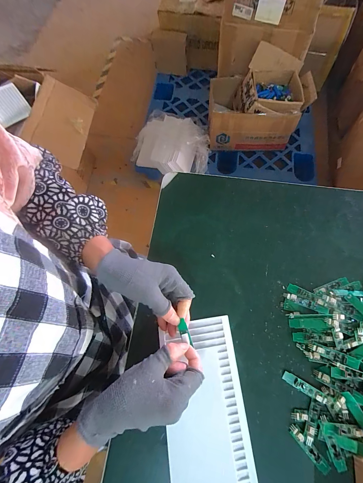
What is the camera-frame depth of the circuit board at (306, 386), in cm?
31.8
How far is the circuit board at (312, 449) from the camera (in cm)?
29.6
